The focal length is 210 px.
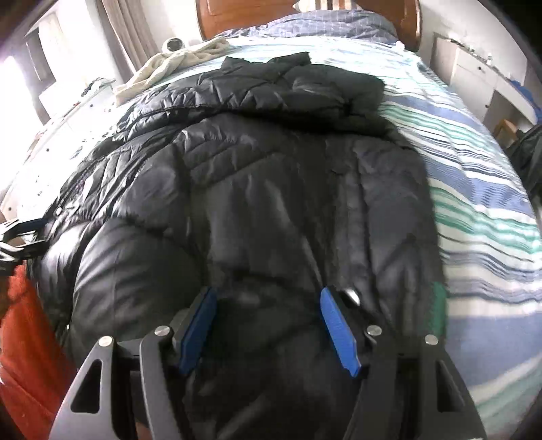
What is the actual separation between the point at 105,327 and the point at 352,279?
15.3 centimetres

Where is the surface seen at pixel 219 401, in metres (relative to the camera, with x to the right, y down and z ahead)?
(-0.023, 0.079, 0.074)

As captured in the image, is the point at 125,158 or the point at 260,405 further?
the point at 125,158

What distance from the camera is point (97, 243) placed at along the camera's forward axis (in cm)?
12.5

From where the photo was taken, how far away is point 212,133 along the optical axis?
189mm

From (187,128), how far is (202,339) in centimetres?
22.2

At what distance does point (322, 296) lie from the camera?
10.5 centimetres

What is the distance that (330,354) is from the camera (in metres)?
0.09

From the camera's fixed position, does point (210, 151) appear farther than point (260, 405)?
Yes

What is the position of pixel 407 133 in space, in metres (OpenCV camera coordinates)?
(0.208, -0.152, 0.232)

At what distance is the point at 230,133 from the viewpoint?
7.27 inches

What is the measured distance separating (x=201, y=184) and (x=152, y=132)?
0.554 feet

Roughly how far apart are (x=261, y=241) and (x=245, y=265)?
0.057ft

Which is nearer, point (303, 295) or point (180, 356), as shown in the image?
point (180, 356)

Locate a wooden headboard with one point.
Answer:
(254, 12)

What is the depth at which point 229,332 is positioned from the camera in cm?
10.0

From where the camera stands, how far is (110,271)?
0.364ft

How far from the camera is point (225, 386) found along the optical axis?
80 millimetres
